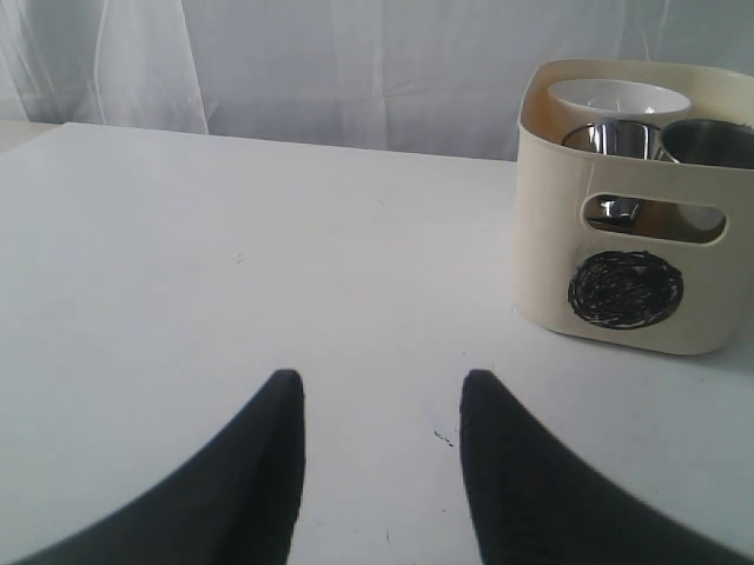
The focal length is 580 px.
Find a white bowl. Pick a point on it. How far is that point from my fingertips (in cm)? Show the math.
Where the fingertips would meet: pixel (382, 410), depth ≈ 12.0 cm
White bowl: pixel (582, 100), depth ≈ 58.9 cm
Ahead = object depth - fingertip depth = 58.9 - 12.0 = 46.9 cm
Right of the fingertips ≈ 20.8 cm
Down from the fingertips ≈ -18.9 cm
Total distance = √(ahead² + right² + down²) = √(46.9² + 20.8² + (-18.9)²) = 54.7 cm
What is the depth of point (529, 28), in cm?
75.3
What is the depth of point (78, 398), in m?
0.387
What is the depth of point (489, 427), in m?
0.100
